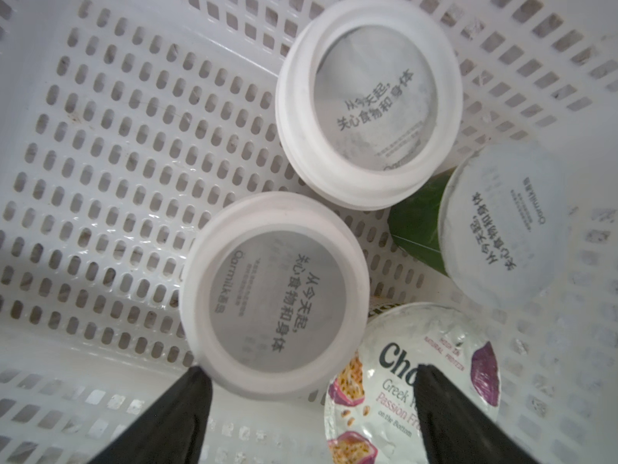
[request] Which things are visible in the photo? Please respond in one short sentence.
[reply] A white perforated basket holds several round lidded containers, and dark gripper fingers are visible at the bottom edge.
[request] Estimate the depth separation of the point at (515, 124) relative to the point at (452, 87).
[reply] ~0.041m
[request] How far is the point at (22, 303) from where the picture was taken?
[reply] ~0.149m
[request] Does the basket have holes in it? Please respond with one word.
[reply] Yes
[request] Find the depth of the Chobani cup at (411, 337).
[reply] ~0.125m
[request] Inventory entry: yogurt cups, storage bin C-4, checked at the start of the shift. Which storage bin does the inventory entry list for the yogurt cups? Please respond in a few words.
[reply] Storage bin C-4.
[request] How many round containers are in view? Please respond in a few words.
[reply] Four round containers.
